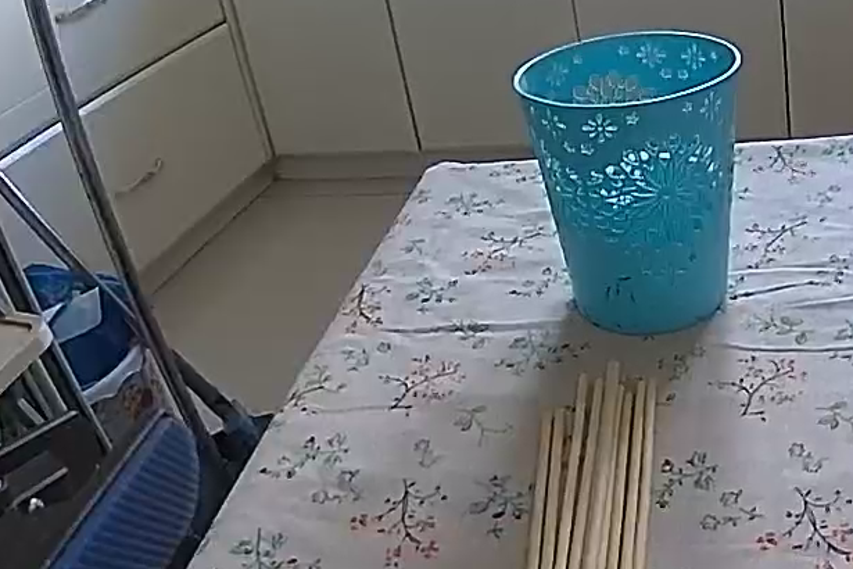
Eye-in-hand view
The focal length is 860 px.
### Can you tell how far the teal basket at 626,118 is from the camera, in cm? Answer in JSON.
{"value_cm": 44.9}

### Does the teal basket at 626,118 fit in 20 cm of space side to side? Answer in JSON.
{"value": true}

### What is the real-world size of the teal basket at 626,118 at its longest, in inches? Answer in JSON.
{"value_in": 7.6}

